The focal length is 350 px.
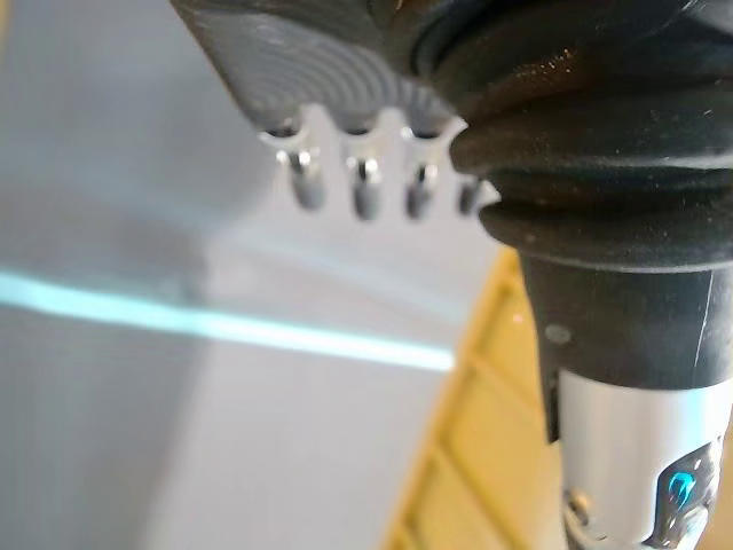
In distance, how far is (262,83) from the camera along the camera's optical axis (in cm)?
7.6

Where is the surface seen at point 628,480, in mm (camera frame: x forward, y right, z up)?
(107, 76, -60)

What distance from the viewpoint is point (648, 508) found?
0.105 metres

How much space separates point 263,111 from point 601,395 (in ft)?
0.369

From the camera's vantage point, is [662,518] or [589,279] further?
[662,518]

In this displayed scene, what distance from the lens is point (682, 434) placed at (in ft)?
0.328

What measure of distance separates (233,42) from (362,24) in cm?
2.5

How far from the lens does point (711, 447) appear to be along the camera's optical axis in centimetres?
10.6

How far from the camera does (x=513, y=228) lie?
0.207 ft

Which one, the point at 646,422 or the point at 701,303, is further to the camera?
the point at 646,422

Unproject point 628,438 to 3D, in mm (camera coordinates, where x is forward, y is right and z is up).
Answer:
(105, 75, -46)

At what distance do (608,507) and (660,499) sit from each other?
0.016m

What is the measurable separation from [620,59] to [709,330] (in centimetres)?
5.2

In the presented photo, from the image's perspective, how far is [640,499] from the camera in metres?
0.106

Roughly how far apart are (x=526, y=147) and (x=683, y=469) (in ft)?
0.395

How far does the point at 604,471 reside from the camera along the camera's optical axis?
111mm

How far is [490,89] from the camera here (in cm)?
5.4

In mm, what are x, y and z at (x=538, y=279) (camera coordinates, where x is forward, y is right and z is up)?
(76, 35, 1)

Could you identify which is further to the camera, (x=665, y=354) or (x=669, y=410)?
(x=669, y=410)

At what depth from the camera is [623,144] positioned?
0.045 m
